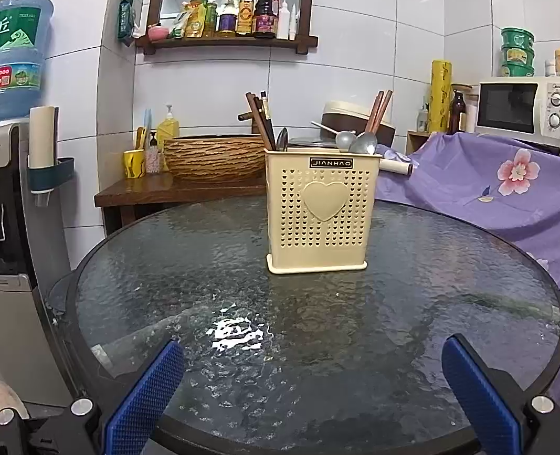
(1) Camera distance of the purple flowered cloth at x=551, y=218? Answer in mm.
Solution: 606 millimetres
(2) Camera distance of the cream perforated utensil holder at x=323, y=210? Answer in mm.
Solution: 392 millimetres
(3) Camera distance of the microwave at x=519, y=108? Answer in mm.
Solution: 840 millimetres
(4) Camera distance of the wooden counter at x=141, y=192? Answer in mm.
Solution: 916 millimetres
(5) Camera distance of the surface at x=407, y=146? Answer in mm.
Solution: 1476 millimetres
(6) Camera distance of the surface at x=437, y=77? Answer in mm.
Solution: 1218 millimetres
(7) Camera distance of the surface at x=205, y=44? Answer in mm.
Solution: 1164 millimetres
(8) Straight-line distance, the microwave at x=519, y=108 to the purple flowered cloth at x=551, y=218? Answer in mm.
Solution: 485 millimetres
